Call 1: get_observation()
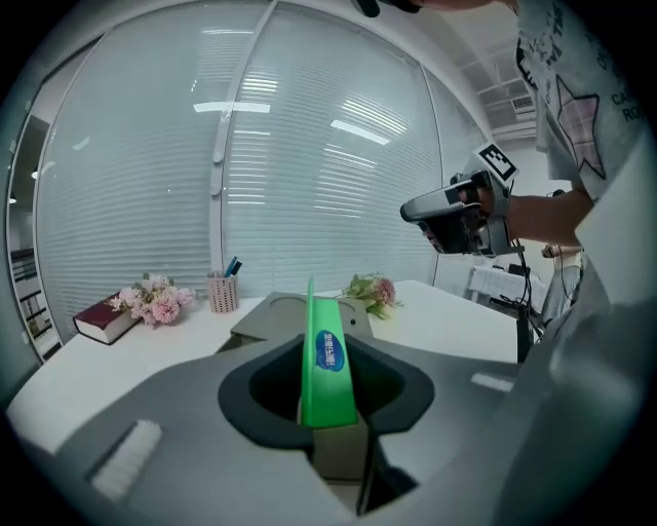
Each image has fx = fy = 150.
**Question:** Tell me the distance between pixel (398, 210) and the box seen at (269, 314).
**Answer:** 26.9 in

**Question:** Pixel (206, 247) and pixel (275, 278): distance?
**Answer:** 9.4 in

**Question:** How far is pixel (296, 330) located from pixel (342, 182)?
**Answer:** 20.3 in

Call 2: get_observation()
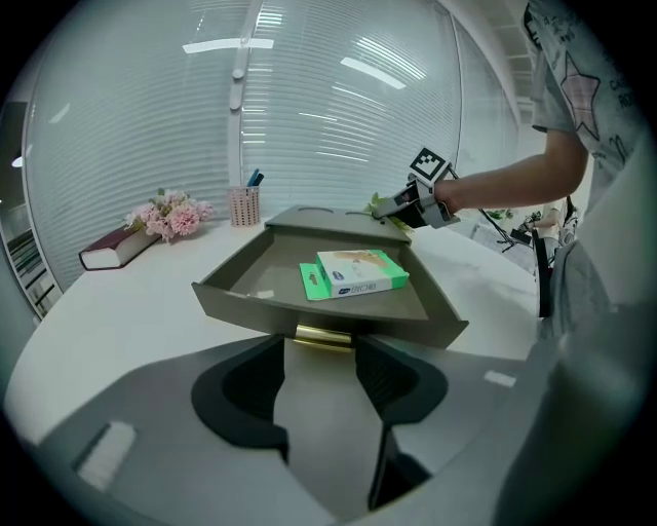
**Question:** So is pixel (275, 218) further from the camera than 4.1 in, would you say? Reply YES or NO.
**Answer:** YES

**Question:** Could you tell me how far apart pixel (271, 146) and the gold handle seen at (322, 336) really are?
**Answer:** 20.1 in

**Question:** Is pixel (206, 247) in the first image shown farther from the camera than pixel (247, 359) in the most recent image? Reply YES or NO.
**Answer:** YES

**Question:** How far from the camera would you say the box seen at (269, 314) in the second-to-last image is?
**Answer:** 11.1 in

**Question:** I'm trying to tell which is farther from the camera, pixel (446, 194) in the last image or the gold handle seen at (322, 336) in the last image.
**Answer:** pixel (446, 194) in the last image

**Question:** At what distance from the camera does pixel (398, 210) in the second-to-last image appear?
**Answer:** 26.3 in

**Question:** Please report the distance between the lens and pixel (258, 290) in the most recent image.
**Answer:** 6.3 in

